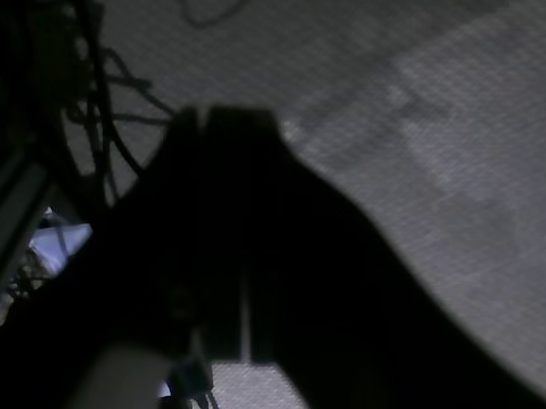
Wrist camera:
**Question:** Pixel (247, 93) — depth? Reply in plain English.
**Answer:** The depth is 51.1 cm.

**Question:** Which is closer: pixel (151, 66), pixel (537, 222)? Reply in plain English.
**Answer:** I'd say pixel (151, 66).

**Question:** What's the camera's distance to pixel (276, 53)? Reply in plain English.
**Answer:** Depth: 50.3 cm.

**Question:** Pixel (181, 12) to pixel (367, 104), how far? Reply in plain English.
**Answer:** I get 18.0 cm.

**Question:** What depth would a depth sensor at the camera report for pixel (325, 117)? Reply in plain English.
**Answer:** About 52.9 cm from the camera.

**Question:** what depth is pixel (367, 104) at
Reply in plain English.
**Answer:** Depth: 53.2 cm.

**Question:** Depth to pixel (181, 12), please. Reply in plain English.
**Answer:** It's roughly 47.9 cm from the lens.

